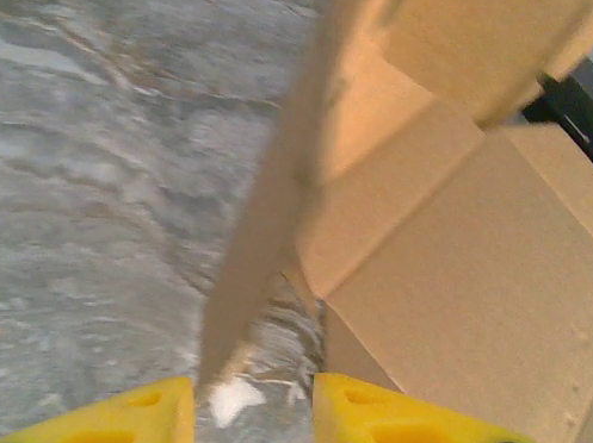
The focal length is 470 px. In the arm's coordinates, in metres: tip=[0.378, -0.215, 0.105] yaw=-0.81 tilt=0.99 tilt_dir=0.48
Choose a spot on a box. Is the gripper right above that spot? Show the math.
Box: at (453, 273)
Where the gripper would land: (157, 430)
Error right in the image ≈ 0.148 m
Error up in the image ≈ 0.079 m
Image right, in the arm's axes = (cos(yaw), sin(yaw)) = (cos(-0.81), sin(-0.81)) = (0.689, -0.724)
Image up, in the arm's axes = (-sin(yaw), cos(yaw)) = (0.724, 0.689)
Move = error right · image right + error up · image up = 0.148 · (0.689, -0.724) + 0.079 · (0.724, 0.689) = (0.159, -0.053) m
Goal = tip + move = (0.378, -0.215) + (0.159, -0.053) = (0.537, -0.268) m
Distance to move = √(0.159² + (-0.053)²) = 0.168 m
Lined up (within 0.02 m)? 0.168 ≥ 0.02, so no
